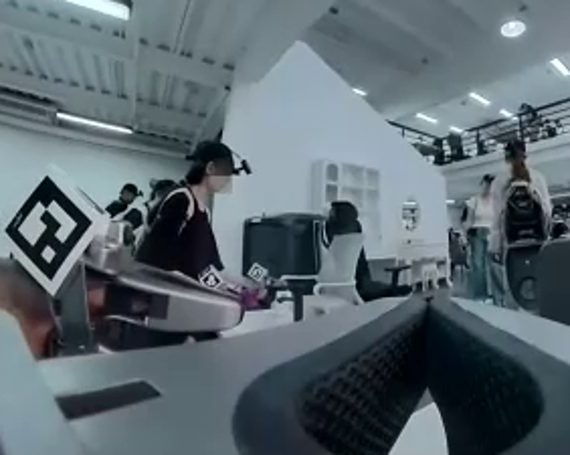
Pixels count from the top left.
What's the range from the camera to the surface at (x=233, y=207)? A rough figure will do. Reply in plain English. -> About 3.2 m from the camera.
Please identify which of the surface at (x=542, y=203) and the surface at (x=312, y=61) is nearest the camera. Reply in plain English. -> That would be the surface at (x=542, y=203).
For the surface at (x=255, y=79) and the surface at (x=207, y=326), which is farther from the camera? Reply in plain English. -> the surface at (x=255, y=79)
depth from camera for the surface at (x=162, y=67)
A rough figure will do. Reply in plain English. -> I'd say 3.1 m.
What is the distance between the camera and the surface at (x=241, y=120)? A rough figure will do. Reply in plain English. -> 3.2 m or so.
